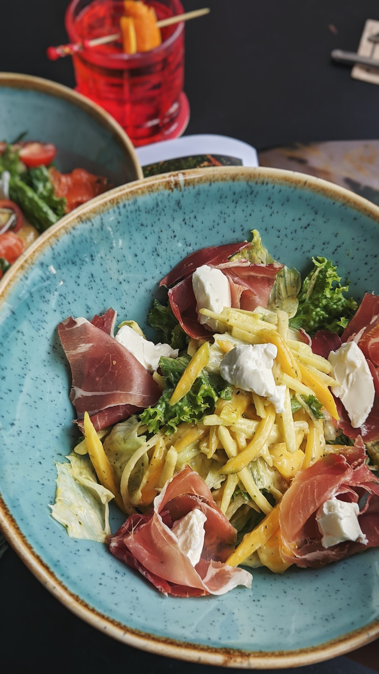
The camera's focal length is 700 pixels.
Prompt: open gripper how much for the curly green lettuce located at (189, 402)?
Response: About 4.8 centimetres

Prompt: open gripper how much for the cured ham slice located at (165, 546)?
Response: About 6.9 centimetres

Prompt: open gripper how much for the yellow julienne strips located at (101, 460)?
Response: About 0.9 centimetres

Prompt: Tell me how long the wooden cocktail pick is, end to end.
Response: About 13.8 centimetres

